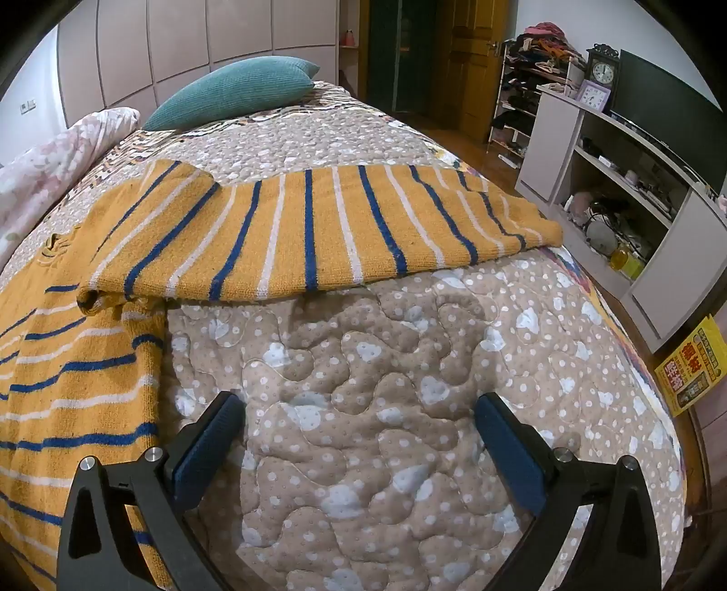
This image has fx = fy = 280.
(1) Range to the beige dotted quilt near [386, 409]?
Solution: 10.1 centimetres.
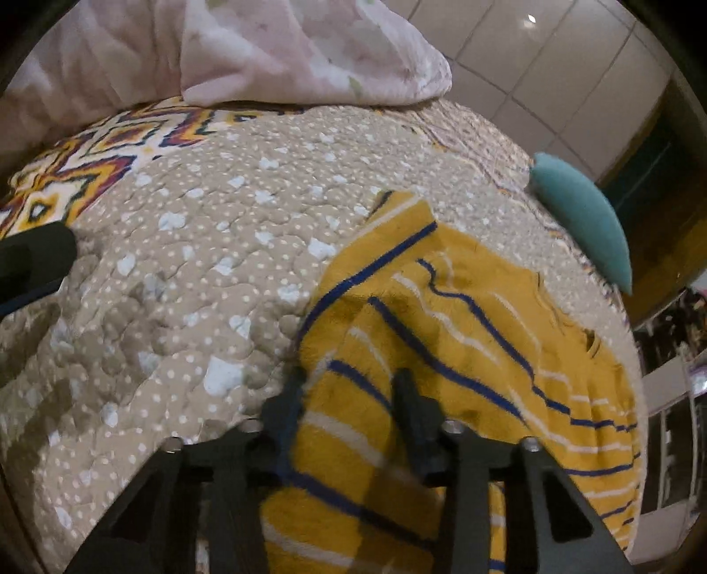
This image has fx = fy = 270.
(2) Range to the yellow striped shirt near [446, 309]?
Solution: 13.7 centimetres.
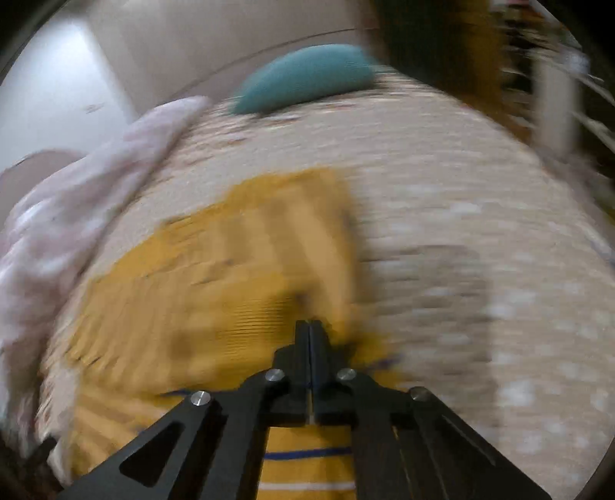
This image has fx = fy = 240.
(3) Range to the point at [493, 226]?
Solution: 15.6 centimetres.
